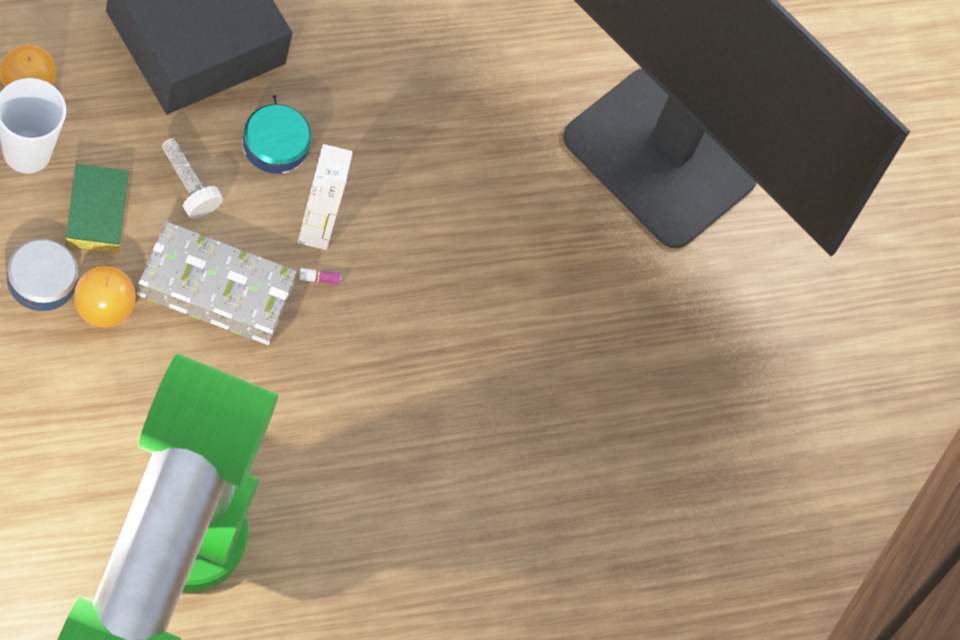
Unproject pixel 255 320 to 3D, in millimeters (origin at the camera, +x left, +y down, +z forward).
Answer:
(273, 1, 3920)

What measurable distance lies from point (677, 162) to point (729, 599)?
586 mm

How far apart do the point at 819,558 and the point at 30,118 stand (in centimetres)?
111.2

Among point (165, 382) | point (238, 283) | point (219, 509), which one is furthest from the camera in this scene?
point (238, 283)

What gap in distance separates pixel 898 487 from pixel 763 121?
49.7 centimetres

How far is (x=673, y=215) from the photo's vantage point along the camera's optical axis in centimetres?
410.8

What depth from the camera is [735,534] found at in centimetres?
395.1

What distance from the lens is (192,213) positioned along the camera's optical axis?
13.059 feet

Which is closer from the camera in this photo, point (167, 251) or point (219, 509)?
point (219, 509)

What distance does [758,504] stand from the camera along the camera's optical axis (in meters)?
3.972

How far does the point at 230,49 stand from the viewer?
4016mm

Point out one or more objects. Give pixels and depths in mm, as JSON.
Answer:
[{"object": "box", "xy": [216, 283], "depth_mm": 3932}, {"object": "monitor", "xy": [731, 119], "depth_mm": 3946}]

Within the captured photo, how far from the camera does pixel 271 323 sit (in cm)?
392.2

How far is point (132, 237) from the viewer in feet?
13.061

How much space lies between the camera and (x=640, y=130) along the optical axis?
4151mm

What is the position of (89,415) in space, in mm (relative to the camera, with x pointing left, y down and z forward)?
(469, 115, 3875)

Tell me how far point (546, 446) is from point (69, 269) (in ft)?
2.033

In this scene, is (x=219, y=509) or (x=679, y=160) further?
(x=679, y=160)
